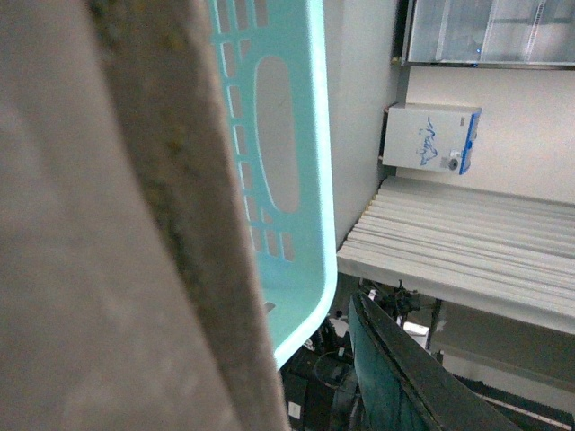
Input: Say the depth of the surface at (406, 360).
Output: 0.073 metres
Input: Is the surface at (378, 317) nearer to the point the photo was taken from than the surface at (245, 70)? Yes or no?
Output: Yes
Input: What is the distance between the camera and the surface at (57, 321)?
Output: 0.083 metres
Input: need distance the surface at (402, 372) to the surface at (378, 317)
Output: 0.015 metres
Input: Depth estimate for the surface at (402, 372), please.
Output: 0.073 metres
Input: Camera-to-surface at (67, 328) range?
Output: 0.083 metres
